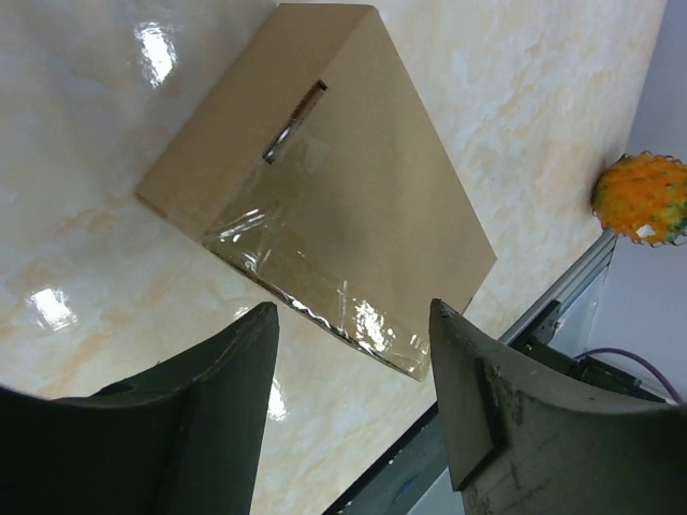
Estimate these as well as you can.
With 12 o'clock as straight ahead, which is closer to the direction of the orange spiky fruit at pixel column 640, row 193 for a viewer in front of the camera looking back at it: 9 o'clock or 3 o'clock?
9 o'clock
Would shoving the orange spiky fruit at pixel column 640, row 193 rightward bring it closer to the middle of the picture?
no
